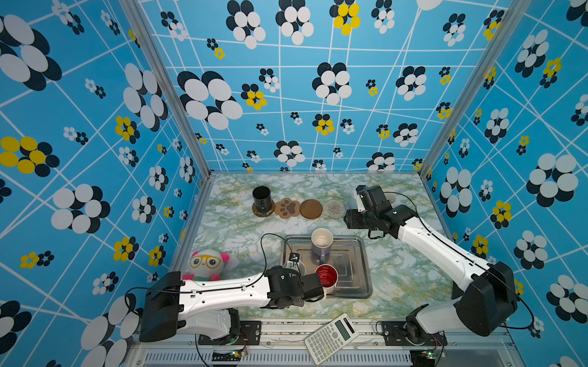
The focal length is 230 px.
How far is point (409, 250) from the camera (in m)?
0.94
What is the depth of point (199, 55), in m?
0.83
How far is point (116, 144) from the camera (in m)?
0.67
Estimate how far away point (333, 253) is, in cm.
95.4
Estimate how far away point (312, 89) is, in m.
0.92
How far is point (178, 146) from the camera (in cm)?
99.7
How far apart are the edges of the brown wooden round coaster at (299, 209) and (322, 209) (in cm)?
10.9
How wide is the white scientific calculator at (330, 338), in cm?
8.0
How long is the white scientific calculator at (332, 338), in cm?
16.8
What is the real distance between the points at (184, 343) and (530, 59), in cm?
139.7
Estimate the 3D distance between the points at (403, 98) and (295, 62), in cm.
47.1
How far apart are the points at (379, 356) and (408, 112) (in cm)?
94.6
